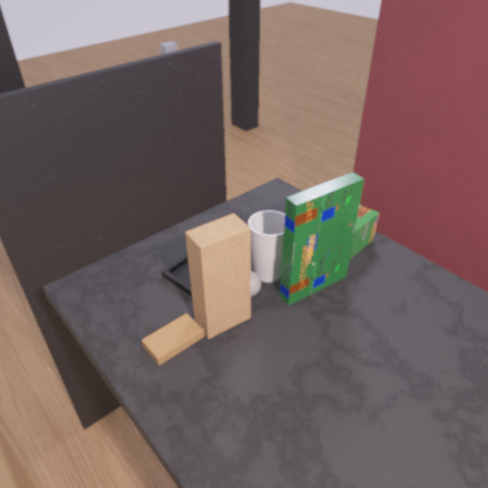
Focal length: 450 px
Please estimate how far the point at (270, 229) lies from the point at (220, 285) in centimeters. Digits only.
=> 18.1
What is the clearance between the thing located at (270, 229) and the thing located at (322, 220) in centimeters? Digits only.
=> 2.4
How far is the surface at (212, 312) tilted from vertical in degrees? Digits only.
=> 0
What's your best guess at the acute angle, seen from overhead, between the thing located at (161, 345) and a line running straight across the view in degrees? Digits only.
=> 41
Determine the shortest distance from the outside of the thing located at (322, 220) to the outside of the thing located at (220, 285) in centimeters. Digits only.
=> 6.6
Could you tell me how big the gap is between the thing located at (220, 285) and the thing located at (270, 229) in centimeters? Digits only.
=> 5.6
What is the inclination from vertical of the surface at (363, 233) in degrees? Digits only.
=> 1
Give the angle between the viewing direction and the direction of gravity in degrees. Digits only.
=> 51
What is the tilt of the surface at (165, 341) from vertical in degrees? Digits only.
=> 90
